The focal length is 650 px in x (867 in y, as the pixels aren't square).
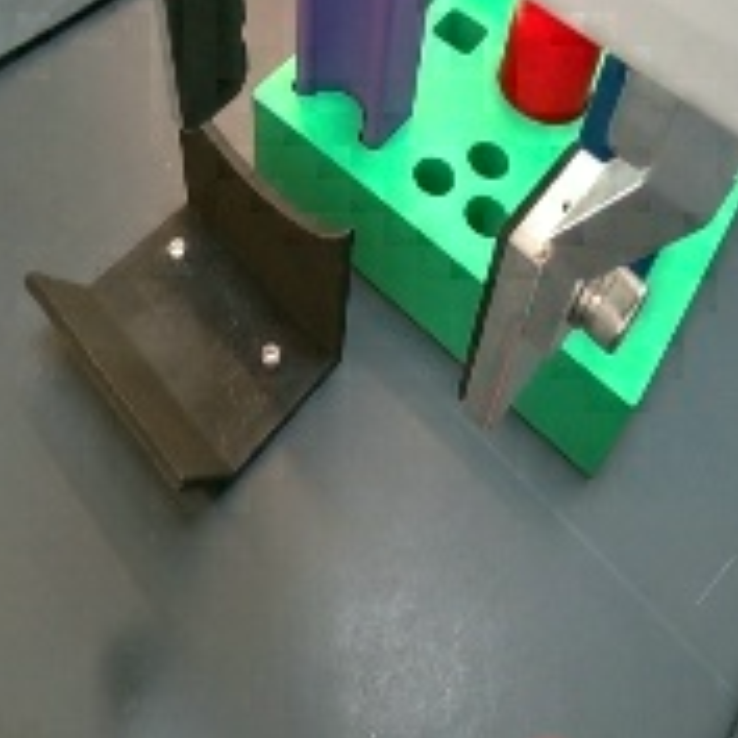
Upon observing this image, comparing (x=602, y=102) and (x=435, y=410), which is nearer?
(x=602, y=102)

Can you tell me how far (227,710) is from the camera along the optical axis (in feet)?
0.871

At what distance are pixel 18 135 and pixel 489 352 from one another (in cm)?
37.7

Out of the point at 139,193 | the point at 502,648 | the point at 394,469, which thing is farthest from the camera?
the point at 139,193

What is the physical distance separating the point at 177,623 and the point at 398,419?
129 millimetres

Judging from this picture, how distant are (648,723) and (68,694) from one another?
0.241m

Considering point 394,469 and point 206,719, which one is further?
point 394,469

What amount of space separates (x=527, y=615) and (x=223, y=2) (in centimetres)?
23.3

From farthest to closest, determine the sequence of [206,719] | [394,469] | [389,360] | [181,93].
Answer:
[389,360] → [394,469] → [206,719] → [181,93]

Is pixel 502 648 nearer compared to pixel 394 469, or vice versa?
pixel 502 648

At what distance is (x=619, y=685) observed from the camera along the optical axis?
0.949 feet

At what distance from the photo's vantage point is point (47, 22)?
1.419 feet

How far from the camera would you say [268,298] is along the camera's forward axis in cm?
34.8

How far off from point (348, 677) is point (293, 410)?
99 mm

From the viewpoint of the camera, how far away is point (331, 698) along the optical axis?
10.74 inches

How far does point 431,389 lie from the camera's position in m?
0.344

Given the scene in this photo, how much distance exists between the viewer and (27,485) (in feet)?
0.972

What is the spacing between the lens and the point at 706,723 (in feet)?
0.941

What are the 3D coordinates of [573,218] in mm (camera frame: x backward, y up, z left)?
(-110, 19, -33)

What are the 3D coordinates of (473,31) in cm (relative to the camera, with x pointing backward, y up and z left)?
(-40.9, 15.8, -6.4)

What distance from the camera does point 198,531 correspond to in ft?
0.972

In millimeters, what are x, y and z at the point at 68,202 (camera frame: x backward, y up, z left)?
(-374, 75, 181)

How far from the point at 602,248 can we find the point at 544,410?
0.744 ft
